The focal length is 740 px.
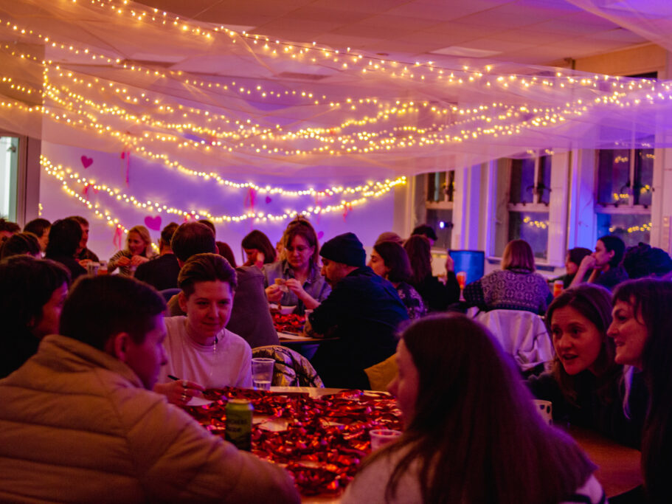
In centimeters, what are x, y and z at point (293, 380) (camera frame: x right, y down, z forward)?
(-18, 55, 321)

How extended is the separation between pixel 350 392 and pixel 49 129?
374 centimetres

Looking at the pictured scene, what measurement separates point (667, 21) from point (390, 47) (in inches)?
175

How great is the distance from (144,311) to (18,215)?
22.0 feet

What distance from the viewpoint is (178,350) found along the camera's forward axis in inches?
114

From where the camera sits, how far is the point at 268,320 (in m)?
3.91

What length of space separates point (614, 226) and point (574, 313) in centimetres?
630

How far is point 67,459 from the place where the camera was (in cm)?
146

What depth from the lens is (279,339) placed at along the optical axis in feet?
14.6

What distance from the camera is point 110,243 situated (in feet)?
32.4

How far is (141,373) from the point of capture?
1638 mm

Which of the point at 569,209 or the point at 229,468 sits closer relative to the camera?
the point at 229,468

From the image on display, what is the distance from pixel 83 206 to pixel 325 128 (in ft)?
18.3

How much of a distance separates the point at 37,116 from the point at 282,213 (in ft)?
19.5

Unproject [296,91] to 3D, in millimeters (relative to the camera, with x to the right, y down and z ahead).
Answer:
(-244, -1000, 4657)

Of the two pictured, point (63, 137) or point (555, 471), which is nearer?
point (555, 471)

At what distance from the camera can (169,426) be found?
4.82 ft

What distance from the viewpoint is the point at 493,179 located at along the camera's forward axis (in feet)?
33.4

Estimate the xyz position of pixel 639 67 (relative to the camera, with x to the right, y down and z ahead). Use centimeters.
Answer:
(318, -193, 776)

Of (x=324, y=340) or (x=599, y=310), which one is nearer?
(x=599, y=310)

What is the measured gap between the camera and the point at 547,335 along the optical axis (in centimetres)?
474

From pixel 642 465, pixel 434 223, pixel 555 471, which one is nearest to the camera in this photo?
pixel 555 471

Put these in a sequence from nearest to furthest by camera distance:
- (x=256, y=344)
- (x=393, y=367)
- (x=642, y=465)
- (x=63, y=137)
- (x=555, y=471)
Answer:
(x=555, y=471), (x=642, y=465), (x=393, y=367), (x=256, y=344), (x=63, y=137)
